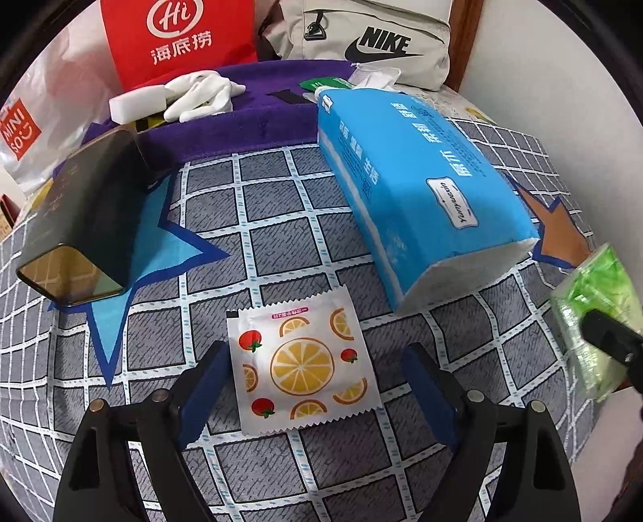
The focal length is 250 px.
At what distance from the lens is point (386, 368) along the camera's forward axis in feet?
0.368

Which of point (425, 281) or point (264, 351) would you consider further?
point (264, 351)

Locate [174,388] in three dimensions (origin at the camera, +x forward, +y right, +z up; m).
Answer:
(0.071, -0.051, -0.039)

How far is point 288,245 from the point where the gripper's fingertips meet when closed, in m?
0.058

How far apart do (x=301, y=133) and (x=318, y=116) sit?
2.1cm

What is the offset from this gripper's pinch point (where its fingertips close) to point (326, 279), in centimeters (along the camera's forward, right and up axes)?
(0.4, 0.5, 3.4)

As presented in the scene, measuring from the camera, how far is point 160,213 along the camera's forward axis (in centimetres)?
15.1

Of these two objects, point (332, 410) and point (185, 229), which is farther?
point (185, 229)

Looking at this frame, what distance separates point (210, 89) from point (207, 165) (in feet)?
0.333

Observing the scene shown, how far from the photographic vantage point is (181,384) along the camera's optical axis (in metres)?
0.074

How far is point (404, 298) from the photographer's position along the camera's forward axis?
0.107 meters

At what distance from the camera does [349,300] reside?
4.97 inches

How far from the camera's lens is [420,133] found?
112 mm

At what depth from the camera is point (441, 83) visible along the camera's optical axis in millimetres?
312

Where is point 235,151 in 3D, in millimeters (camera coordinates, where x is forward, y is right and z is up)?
(180, -69, 108)

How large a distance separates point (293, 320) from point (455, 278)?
0.259 ft

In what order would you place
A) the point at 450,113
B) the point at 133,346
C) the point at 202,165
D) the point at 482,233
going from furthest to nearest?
the point at 450,113 → the point at 202,165 → the point at 133,346 → the point at 482,233

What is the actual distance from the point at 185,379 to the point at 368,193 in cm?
11.7

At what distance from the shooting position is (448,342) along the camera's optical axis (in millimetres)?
118

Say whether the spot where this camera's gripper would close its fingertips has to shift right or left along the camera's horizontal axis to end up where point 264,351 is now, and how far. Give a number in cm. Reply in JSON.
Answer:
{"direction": "left", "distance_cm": 2.5}

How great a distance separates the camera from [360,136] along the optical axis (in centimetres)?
11.2

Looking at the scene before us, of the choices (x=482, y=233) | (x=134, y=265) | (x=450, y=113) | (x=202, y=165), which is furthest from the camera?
(x=450, y=113)

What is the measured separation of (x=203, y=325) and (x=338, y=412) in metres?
0.080

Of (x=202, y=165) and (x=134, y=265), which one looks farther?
(x=202, y=165)

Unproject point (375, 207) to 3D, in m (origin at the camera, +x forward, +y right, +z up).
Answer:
(0.113, 0.028, 0.034)

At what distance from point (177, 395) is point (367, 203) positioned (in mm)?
121

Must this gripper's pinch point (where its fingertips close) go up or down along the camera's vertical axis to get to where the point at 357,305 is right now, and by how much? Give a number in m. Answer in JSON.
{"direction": "up", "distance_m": 0.021}
